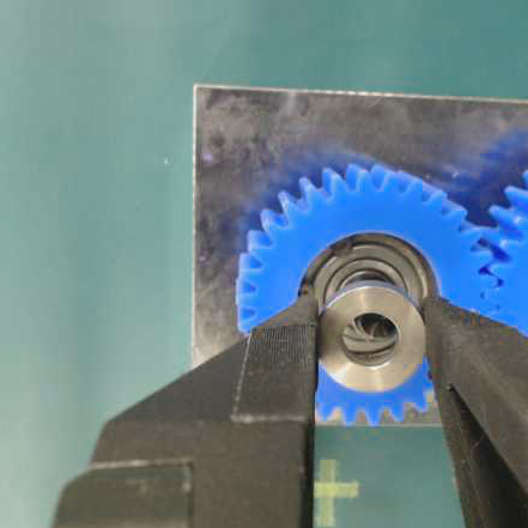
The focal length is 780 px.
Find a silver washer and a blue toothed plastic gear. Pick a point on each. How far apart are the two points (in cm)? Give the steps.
Silver washer: at (377, 371), depth ≈ 16.7 cm
Blue toothed plastic gear: at (377, 200), depth ≈ 18.5 cm
Difference across the image ≈ 3.9 cm
Depth difference = 18.5 - 16.7 = 1.8 cm
Straight-line distance = √(difference across the image² + depth difference²) = √(3.9² + 1.8²) = 4.3 cm
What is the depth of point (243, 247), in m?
0.227
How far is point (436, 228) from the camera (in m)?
0.188
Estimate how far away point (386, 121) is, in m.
0.221
